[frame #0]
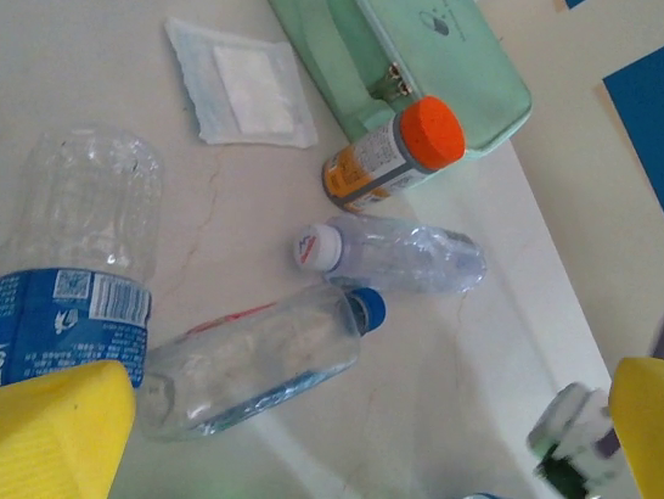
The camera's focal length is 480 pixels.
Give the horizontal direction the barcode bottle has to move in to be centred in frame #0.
Right
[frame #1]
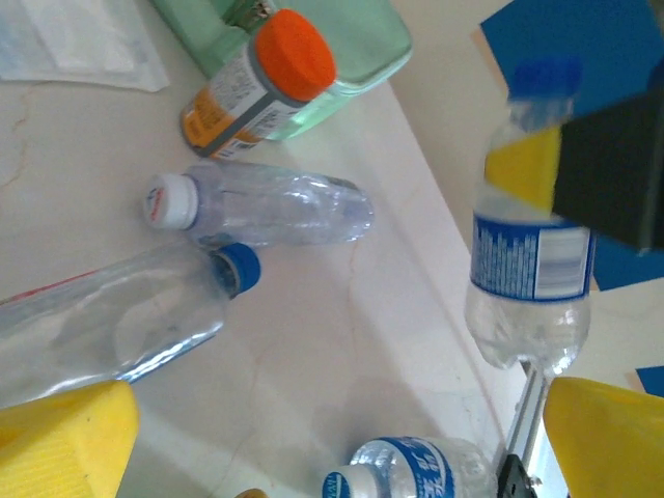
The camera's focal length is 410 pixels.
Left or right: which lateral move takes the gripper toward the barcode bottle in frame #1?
Right
